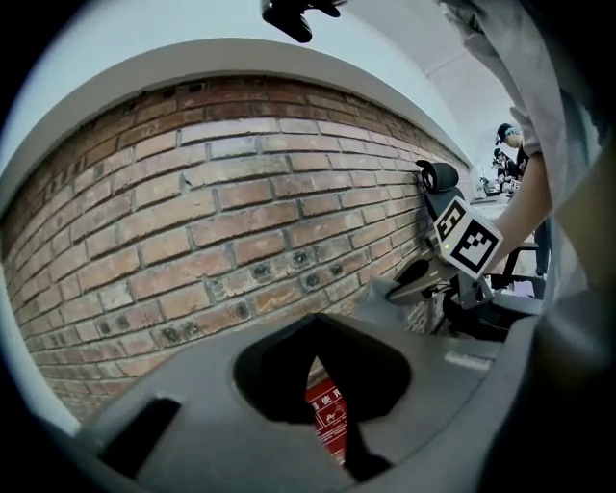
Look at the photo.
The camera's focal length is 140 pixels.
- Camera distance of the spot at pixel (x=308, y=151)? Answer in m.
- Roughly 0.350 m.
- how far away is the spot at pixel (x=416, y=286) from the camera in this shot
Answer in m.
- I'd say 0.188 m.
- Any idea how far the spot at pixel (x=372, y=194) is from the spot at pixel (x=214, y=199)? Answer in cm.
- Approximately 45.3 cm.
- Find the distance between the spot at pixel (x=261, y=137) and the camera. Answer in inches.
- 11.7 in.
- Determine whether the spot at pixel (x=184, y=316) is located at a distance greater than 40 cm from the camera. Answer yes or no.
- no
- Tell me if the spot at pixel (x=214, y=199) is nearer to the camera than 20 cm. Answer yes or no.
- no
